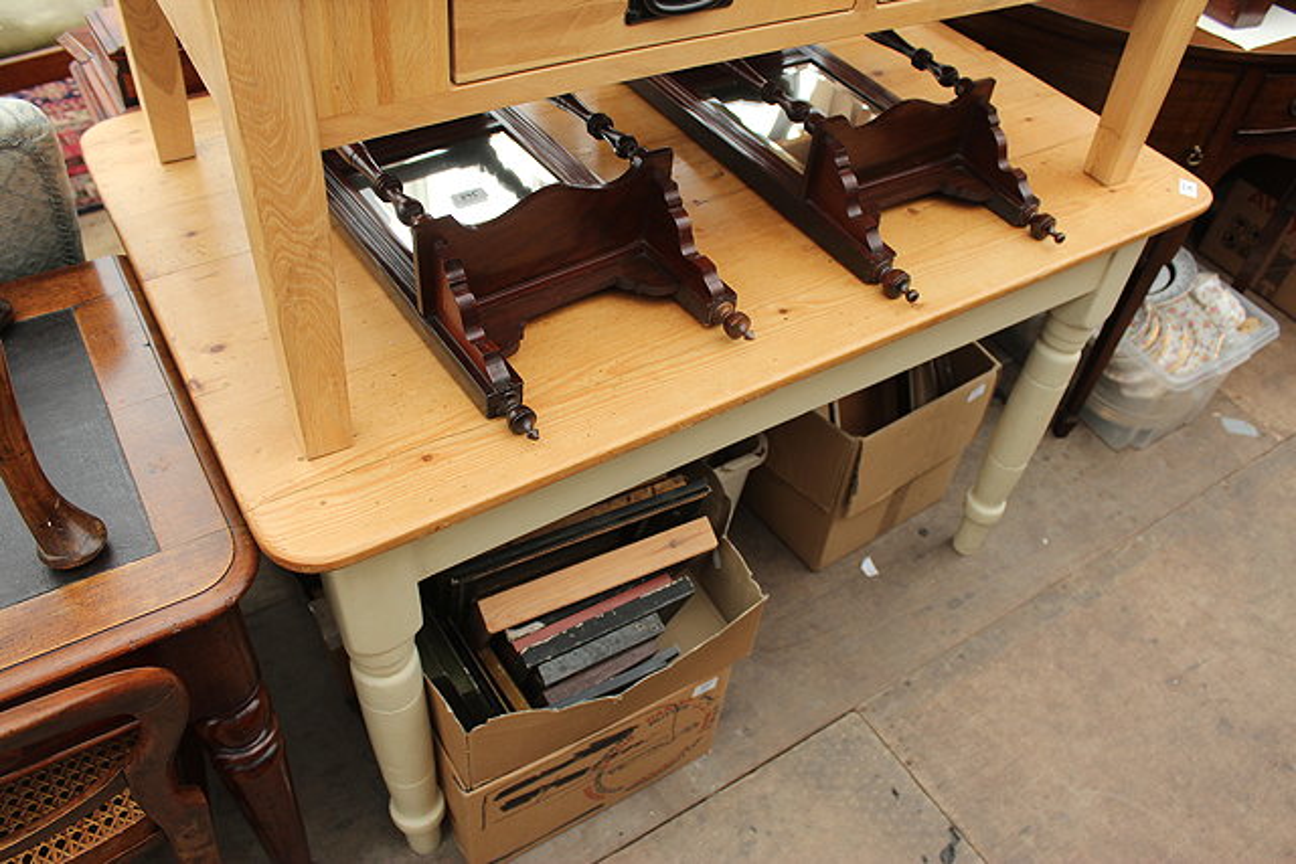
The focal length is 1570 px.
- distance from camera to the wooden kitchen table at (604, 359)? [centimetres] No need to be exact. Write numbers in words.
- One hundred ninety-two centimetres.
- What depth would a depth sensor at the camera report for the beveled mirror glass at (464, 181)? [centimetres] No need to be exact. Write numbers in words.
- Two hundred five centimetres.
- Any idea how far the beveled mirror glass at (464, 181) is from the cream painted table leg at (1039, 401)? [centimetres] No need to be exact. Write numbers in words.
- One hundred one centimetres.
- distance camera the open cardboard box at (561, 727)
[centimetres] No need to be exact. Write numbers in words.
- Two hundred eleven centimetres.
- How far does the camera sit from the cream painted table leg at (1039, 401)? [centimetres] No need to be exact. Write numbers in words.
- Two hundred fifty-one centimetres.
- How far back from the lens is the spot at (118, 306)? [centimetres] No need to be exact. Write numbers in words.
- Two hundred two centimetres.
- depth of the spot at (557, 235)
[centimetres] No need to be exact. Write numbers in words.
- One hundred ninety-three centimetres.
